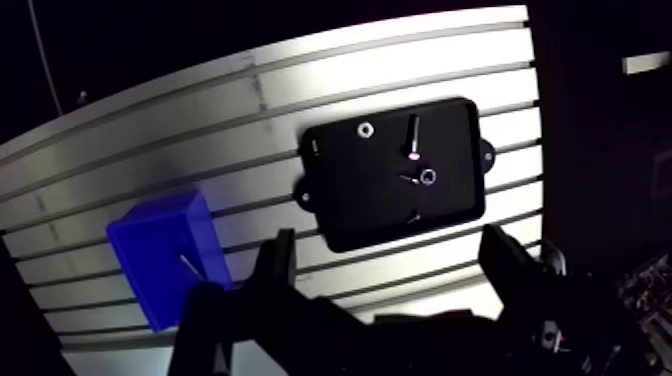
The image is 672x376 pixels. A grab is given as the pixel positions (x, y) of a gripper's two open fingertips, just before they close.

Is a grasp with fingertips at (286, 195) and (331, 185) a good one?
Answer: Yes

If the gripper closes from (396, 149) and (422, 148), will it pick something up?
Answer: Yes

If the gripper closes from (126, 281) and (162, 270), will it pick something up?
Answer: Yes

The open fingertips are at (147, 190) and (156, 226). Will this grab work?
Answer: Yes

